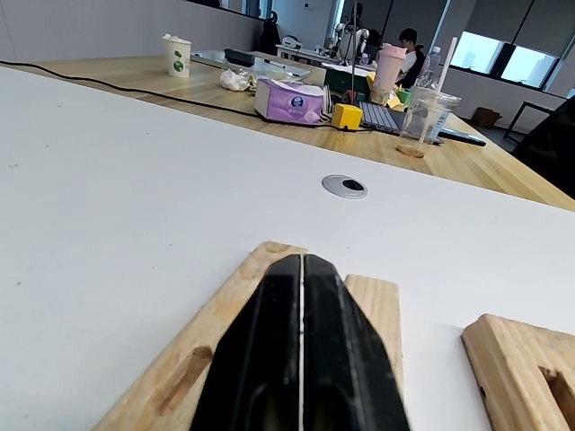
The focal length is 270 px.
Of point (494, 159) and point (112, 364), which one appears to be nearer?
point (112, 364)

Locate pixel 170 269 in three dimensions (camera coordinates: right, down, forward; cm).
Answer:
(-7.9, 2.1, 17.1)

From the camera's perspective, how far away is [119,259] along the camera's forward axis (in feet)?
0.56

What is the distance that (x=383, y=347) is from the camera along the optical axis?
0.204ft

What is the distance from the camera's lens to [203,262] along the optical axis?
0.18 m

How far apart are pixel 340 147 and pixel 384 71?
0.67m

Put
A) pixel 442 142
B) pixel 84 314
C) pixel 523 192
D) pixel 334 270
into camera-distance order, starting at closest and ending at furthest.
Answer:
pixel 334 270 → pixel 84 314 → pixel 523 192 → pixel 442 142

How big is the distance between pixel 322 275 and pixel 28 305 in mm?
158

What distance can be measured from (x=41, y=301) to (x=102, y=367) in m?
0.06

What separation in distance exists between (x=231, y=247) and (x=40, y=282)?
0.349 feet

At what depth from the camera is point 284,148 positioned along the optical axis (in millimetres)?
364

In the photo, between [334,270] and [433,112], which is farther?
[433,112]

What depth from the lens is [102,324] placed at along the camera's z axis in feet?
0.45

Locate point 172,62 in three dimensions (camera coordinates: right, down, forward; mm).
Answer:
(-316, -446, 699)

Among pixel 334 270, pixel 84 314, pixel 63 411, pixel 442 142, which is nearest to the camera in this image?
pixel 334 270

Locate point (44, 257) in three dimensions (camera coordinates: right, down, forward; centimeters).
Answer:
(-15.1, 1.3, 16.3)

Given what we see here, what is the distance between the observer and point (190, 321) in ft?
0.43

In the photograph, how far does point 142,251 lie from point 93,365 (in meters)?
0.08

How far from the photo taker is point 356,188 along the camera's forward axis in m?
0.31

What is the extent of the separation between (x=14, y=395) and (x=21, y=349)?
0.02 meters

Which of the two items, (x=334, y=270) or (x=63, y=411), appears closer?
(x=334, y=270)

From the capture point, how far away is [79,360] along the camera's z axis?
0.12 m

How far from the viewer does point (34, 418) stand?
0.10 m
